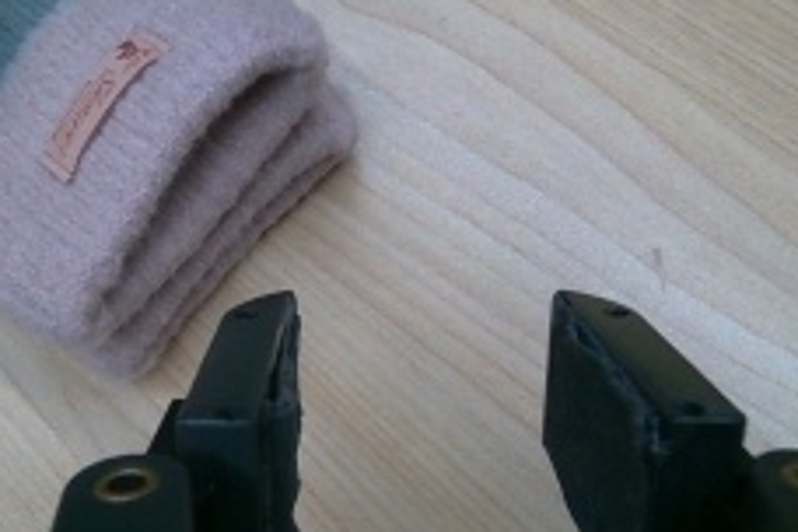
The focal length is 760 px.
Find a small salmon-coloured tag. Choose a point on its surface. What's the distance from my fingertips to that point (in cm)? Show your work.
Where the fingertips would meet: pixel (419, 345), depth ≈ 11.2 cm
Small salmon-coloured tag: pixel (134, 54), depth ≈ 14.1 cm
Forward = object depth − fingertip depth = 14.1 − 11.2 = 2.9 cm
Right of the fingertips ≈ -5.1 cm
Down from the fingertips ≈ -5.2 cm
Straight-line distance = √(forward² + right² + down²) = √(2.9² + (-5.1)² + (-5.2)²) = 7.8 cm
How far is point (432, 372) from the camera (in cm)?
16.1
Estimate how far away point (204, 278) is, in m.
0.162
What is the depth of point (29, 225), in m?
0.139
